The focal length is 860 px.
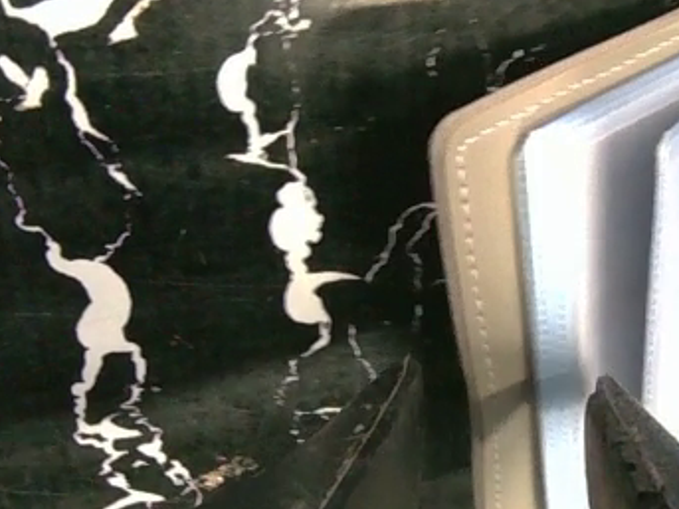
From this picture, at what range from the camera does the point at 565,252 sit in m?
0.128

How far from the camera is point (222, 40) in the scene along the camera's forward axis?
132mm

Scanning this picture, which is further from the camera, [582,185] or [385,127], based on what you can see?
[385,127]

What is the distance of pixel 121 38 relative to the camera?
129mm

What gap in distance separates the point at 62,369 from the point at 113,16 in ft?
0.197

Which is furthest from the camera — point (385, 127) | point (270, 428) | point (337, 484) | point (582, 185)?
point (270, 428)

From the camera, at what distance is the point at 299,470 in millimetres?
99

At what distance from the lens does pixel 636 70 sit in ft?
0.412

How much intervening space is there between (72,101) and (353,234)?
0.049 m

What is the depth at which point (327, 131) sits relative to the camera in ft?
0.470

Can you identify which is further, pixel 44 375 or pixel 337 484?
pixel 44 375

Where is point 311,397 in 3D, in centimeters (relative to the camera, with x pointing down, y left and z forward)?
(2.8, 0.5, 17.0)

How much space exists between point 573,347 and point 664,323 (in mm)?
16

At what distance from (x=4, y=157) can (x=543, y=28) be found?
8.5 centimetres

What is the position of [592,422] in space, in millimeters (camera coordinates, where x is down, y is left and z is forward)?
(26, -39, 127)

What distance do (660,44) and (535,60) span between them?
0.87 inches

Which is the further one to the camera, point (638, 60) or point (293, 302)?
point (293, 302)

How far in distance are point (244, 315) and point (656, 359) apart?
0.238ft

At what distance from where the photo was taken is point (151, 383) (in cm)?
15.9

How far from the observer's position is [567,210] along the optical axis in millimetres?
124

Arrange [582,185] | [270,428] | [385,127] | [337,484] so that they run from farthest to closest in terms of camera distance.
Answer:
[270,428] → [385,127] → [582,185] → [337,484]

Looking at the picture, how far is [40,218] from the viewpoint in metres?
0.139

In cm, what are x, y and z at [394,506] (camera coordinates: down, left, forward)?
(3.6, -0.8, 12.3)
